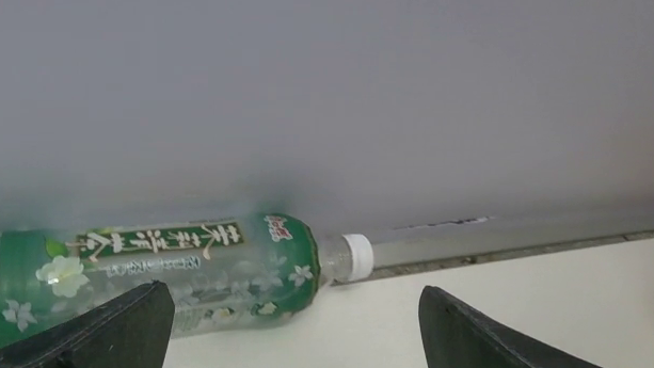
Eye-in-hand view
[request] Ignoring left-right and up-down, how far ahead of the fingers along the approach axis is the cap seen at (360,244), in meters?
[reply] about 0.108 m
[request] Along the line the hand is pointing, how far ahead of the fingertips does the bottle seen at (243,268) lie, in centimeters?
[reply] about 6.6 cm
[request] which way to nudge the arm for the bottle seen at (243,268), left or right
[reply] left
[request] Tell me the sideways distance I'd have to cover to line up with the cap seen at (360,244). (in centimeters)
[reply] right: 3.7 cm
